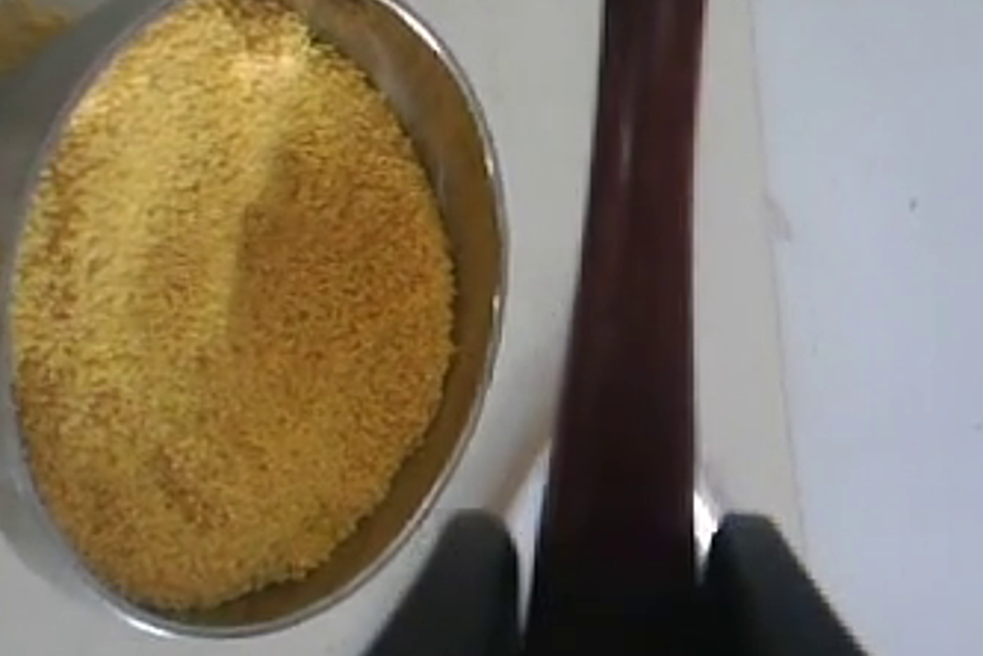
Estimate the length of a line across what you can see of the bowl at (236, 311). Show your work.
Physical size ≈ 13.8 cm
Opposite edges: (53, 40), (395, 547)
Apparent size = sqrt((395 - 53)^2 + (547 - 40)^2) = 612 px
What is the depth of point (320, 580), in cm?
33.0
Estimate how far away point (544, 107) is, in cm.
48.7
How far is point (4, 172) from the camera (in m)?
0.257
